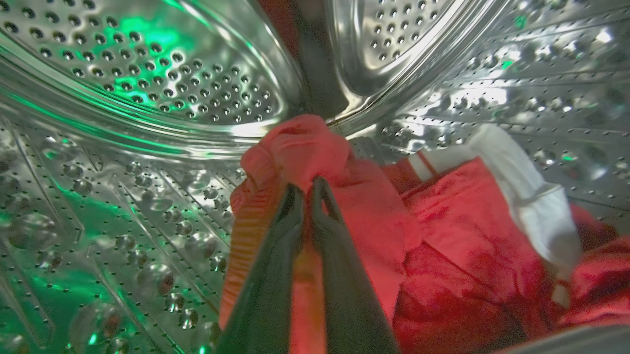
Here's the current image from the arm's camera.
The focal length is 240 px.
Operator: Looking at this photo, is pixel (302,94) or pixel (390,21) farther from where the picture was taken?
Robot: pixel (302,94)
Operator: Looking at this photo, is pixel (422,93) or pixel (540,83) farther from where the picture was taken?
Robot: pixel (422,93)
Operator: Looking at this photo, is pixel (355,126) or pixel (536,83) farther from where the picture was taken?
Robot: pixel (355,126)
Operator: So how far away from us is pixel (269,116) in this picture? No need to be exact. Say it as you would aloud.
Robot: three hundred thirty-three millimetres
